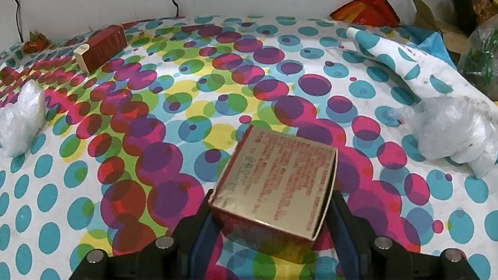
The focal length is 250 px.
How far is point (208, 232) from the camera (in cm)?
8.6
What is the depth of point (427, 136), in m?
0.143
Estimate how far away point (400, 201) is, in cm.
13.2
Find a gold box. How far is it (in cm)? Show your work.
Position in the image: (278, 185)
Edge pixels: (221, 175), (326, 208)
Size in the image = sqrt((326 - 221)^2 + (208 - 175)^2) = 110 px
Real size ≈ 4.3 cm
Depth = focal length * real size / size in the image = 250 * 4.3 / 110 = 9.8 cm
